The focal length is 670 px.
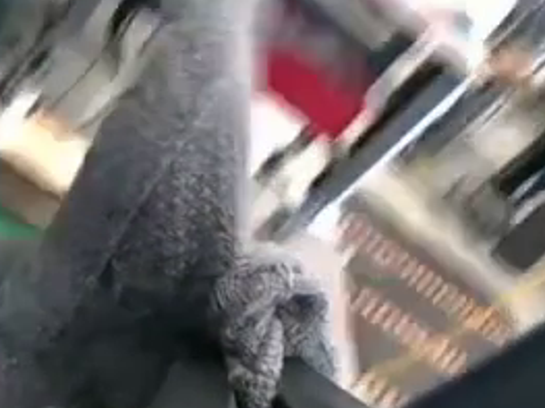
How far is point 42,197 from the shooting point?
0.596 m

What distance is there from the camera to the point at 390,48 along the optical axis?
9.162 feet

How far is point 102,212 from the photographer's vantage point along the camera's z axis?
10.7 cm

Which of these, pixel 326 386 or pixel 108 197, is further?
pixel 108 197

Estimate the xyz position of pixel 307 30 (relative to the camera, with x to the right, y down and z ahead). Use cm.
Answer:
(12.2, -66.6, 267.9)

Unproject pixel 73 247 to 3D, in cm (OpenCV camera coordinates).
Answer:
(-3.3, 0.7, 10.8)

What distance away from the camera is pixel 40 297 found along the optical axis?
0.107 m

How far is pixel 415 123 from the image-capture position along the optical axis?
2.625 meters

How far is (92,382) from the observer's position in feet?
0.356

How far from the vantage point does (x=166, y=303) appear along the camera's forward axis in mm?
108

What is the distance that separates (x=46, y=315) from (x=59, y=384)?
0.039 feet

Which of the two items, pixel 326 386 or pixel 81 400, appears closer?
pixel 326 386

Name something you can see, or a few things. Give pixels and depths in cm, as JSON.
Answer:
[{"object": "dark grey towel", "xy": [235, 324], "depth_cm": 9.9}]

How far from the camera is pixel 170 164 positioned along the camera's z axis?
4.19 inches

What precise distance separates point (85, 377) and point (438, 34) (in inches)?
95.41

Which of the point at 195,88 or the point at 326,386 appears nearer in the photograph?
the point at 326,386

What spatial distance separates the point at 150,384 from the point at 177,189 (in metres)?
0.033
